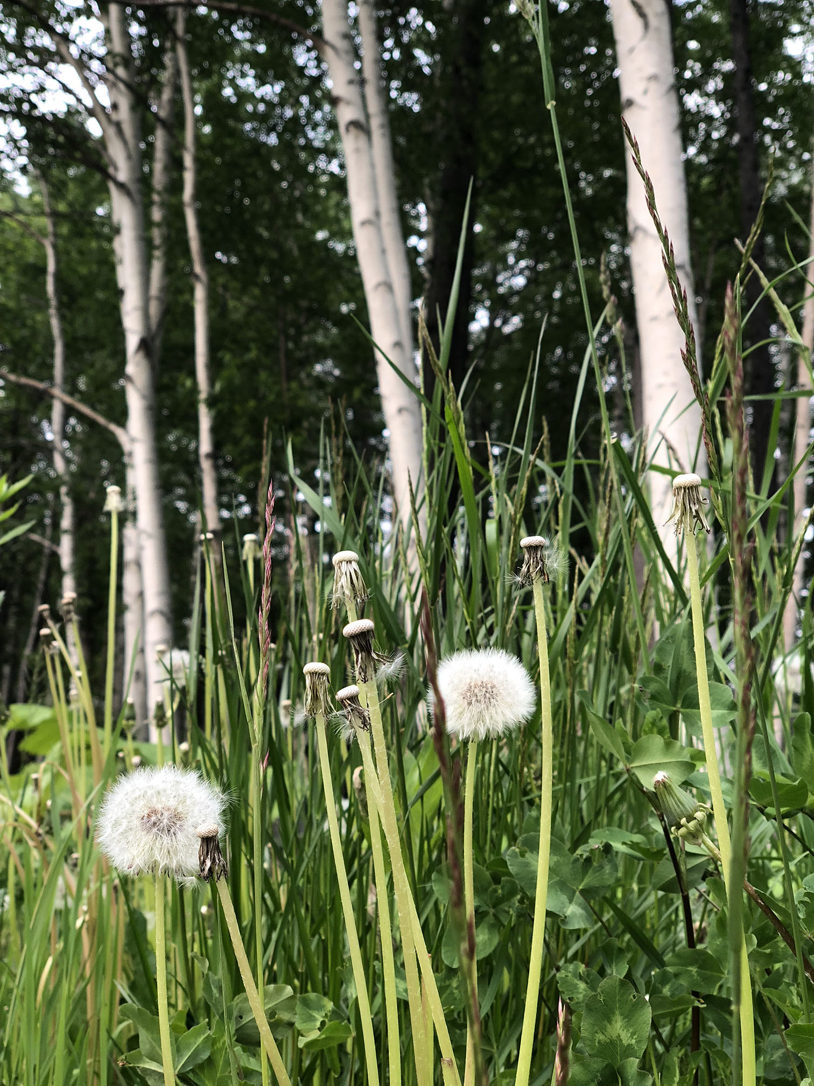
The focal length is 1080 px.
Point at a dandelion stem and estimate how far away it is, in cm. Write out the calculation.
Location: (110, 635)
Edges: (105, 757), (114, 507)
Apparent size = sqrt((114 - 105)**2 + (757 - 507)**2) = 250 px
True size ~ 15.0 cm
Depth = focal length * true size / apparent size = 1080 * 15.0 / 250 = 64.8 cm
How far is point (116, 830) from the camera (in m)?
0.543
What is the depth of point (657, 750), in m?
0.561
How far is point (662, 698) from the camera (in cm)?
57.8
